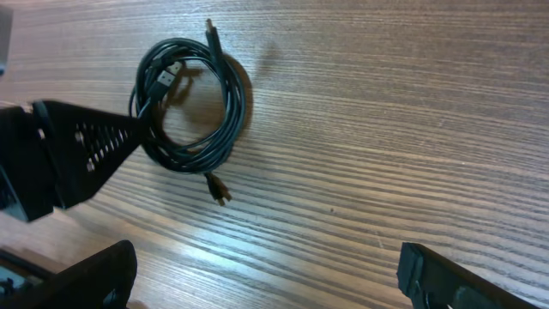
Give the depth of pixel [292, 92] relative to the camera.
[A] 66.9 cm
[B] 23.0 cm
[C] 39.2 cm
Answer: [B] 23.0 cm
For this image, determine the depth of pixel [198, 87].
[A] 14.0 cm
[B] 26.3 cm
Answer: [B] 26.3 cm
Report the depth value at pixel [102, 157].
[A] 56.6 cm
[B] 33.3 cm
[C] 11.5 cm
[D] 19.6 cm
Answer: [D] 19.6 cm
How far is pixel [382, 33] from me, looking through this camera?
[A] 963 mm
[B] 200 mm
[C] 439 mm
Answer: [B] 200 mm
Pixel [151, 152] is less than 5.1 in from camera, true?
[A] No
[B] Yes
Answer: [A] No
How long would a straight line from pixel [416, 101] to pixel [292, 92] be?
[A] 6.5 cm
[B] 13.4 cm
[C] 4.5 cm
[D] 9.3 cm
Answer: [D] 9.3 cm
